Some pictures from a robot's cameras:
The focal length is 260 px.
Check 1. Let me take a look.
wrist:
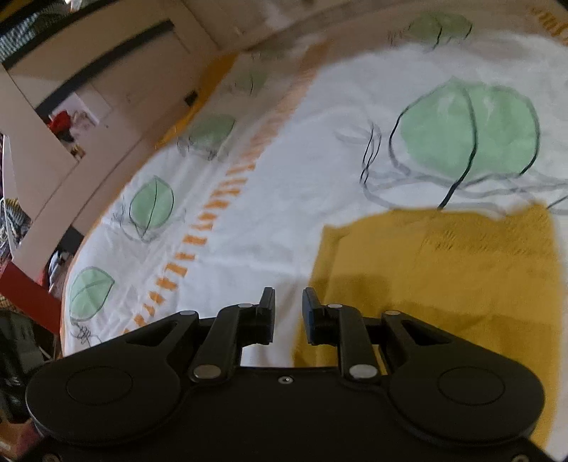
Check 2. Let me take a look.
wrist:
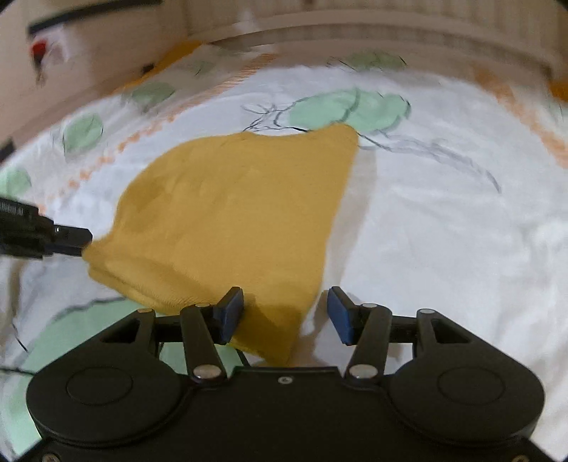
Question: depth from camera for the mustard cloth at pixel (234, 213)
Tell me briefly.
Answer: Roughly 200 mm from the viewpoint.

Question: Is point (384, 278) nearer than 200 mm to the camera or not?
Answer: yes

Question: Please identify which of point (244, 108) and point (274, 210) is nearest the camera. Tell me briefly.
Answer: Point (274, 210).

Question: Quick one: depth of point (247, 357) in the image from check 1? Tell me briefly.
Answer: Point (247, 357) in the image from check 1 sits about 242 mm away.

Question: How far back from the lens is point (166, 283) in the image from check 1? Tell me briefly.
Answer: I'd say 409 mm.

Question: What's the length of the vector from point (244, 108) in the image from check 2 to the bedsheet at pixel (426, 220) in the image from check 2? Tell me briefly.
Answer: The distance is about 455 mm.

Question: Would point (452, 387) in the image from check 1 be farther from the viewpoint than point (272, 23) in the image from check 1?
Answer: no

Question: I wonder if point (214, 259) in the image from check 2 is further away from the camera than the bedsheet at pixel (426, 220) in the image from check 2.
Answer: no

